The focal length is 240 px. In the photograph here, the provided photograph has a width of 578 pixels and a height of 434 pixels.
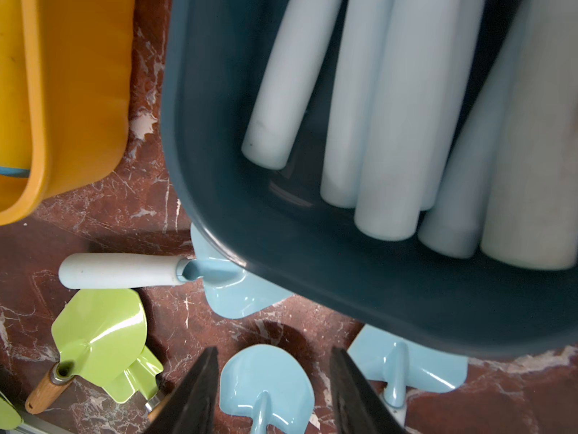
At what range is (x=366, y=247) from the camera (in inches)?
5.41

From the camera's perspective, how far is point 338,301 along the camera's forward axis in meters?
0.10

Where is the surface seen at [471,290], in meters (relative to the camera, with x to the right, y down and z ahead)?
(0.079, 0.030, 0.112)

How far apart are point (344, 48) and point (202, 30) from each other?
5.7 cm

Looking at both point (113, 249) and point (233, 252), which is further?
point (113, 249)

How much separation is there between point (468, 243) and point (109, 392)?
305 millimetres

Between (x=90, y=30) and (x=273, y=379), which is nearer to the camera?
(x=90, y=30)

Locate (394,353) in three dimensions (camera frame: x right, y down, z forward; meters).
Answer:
(0.071, 0.087, 0.170)

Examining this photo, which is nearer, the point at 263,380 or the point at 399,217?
the point at 399,217

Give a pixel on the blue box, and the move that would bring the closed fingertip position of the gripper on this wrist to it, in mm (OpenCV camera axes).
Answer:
(271,244), offset (-2, -40, 12)

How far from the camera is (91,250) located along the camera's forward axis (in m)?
0.19

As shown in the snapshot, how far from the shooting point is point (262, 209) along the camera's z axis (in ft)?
0.42

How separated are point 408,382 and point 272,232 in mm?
148

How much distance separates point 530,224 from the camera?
0.295 ft

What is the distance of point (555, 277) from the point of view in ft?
0.32

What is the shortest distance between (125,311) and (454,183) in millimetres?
241

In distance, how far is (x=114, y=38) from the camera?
11.8 centimetres

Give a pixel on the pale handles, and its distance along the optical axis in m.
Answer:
[383,131], 0.103 m

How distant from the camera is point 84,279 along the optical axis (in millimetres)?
163
